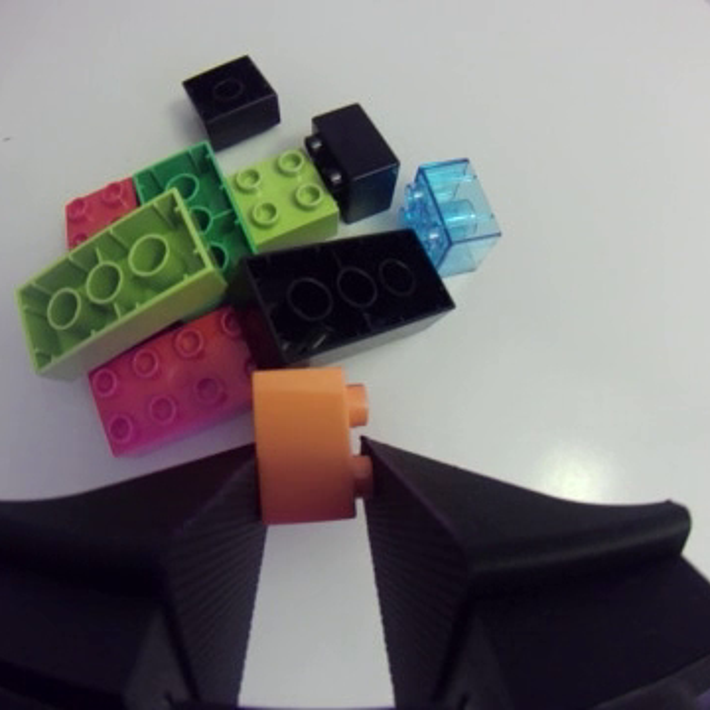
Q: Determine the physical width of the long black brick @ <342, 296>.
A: Around 3.2 cm.
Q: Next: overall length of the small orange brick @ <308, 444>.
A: Around 3.8 cm.
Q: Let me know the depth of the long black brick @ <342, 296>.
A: Around 12.6 cm.
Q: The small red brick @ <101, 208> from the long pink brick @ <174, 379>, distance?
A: Around 7.6 cm.
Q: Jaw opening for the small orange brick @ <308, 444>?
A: Around 2.3 cm.
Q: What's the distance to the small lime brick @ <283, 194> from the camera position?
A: Around 15.2 cm.
